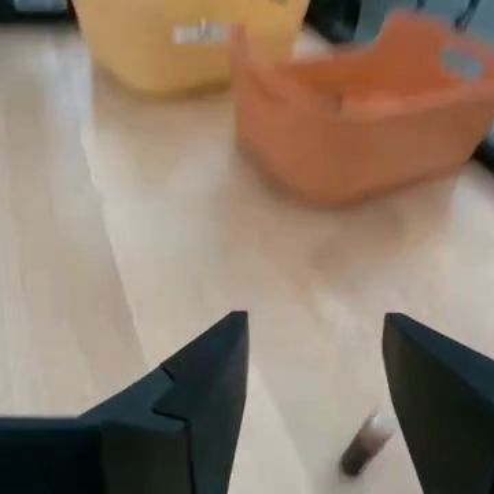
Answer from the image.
Query: Suppose the robot wants the yellow bin at pixel (x=157, y=40) dead centre in its view. Should it rotate the camera right or left?
Result: Left
Query: To keep the part of the yellow bin at pixel (x=157, y=40) in view, which half of the photo should you cover, the left or right?
Result: Right
